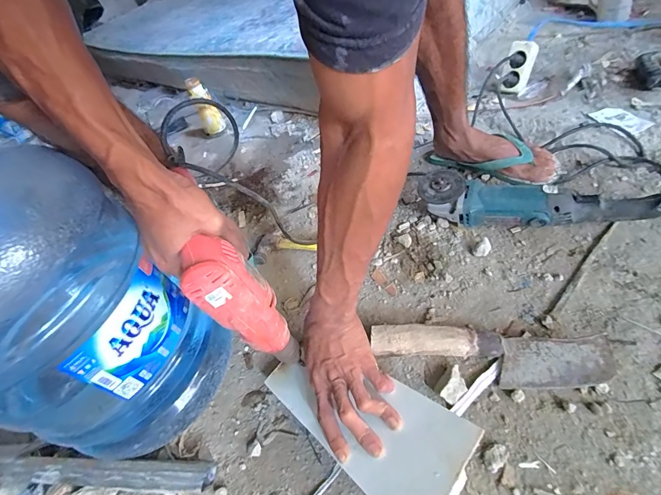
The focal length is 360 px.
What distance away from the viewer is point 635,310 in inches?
18.57

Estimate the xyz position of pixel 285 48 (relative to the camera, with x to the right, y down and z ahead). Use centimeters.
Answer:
(-12.1, -53.5, 96.9)

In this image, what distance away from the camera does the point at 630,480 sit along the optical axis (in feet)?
1.210

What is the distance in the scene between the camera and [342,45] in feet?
0.616

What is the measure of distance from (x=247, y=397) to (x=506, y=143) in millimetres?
622

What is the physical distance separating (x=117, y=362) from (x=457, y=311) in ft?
1.458

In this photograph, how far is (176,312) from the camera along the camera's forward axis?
0.445 m

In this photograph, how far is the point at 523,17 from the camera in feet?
3.561

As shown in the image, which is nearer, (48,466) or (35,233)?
(35,233)

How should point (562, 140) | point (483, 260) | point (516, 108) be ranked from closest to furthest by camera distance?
1. point (483, 260)
2. point (562, 140)
3. point (516, 108)

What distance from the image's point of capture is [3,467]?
0.504 meters

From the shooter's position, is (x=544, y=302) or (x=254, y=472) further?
(x=544, y=302)

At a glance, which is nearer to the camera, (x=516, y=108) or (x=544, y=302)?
(x=544, y=302)

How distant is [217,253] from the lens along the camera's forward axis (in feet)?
1.155

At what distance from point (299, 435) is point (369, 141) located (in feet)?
1.316

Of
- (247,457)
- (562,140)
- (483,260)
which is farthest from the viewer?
(562,140)

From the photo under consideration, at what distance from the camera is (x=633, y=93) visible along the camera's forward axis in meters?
0.734

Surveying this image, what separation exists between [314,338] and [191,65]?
3.808 feet

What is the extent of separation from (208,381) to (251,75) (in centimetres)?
93.8

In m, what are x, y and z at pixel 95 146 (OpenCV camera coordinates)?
(-0.192, -0.082, 0.295)

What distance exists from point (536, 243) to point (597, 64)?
1.915 ft

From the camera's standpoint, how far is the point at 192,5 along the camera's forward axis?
6.322 ft

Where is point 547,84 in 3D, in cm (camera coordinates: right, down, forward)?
(51.0, -38.4, 84.8)
